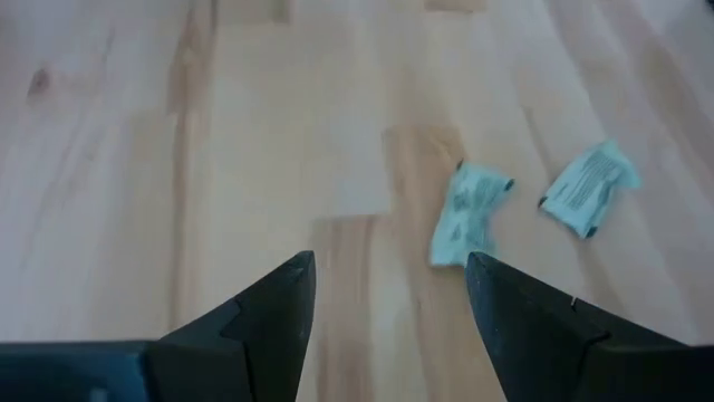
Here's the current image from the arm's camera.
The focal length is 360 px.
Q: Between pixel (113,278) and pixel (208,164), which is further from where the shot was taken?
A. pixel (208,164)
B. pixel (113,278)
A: A. pixel (208,164)
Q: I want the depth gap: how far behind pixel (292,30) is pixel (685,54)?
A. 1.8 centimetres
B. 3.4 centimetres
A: B. 3.4 centimetres
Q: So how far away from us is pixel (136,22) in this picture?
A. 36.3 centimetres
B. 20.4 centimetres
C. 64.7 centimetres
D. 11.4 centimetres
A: B. 20.4 centimetres
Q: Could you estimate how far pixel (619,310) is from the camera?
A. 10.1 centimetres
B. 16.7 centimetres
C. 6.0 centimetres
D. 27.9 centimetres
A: B. 16.7 centimetres
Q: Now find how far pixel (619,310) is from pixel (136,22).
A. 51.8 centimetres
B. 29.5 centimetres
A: B. 29.5 centimetres
